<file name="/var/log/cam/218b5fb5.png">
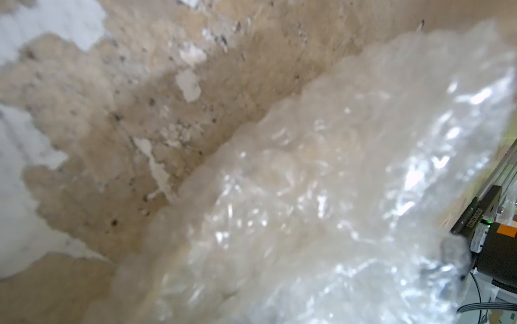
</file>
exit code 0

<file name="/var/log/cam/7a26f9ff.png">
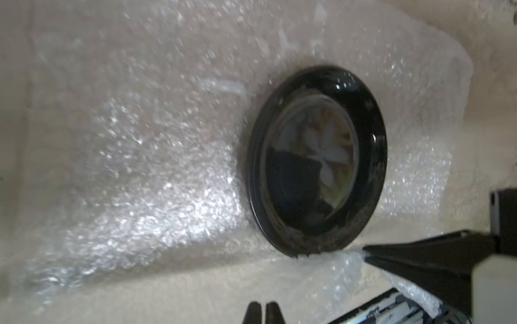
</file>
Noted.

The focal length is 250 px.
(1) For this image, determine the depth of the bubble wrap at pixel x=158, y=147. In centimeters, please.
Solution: 16.5 cm.
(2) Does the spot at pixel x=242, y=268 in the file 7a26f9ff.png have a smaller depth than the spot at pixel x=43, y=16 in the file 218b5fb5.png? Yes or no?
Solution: No.
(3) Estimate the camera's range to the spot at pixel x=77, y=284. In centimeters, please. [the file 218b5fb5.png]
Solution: 6.2 cm.
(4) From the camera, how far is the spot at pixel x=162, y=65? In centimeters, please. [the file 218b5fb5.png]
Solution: 6.6 cm.
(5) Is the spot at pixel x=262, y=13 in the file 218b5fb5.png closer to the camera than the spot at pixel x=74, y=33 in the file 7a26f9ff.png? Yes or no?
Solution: Yes.
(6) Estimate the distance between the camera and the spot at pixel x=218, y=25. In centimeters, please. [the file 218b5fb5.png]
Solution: 7.3 cm.
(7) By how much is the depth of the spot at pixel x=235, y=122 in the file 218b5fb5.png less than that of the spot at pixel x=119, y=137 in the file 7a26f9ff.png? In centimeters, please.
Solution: 7.4 cm.
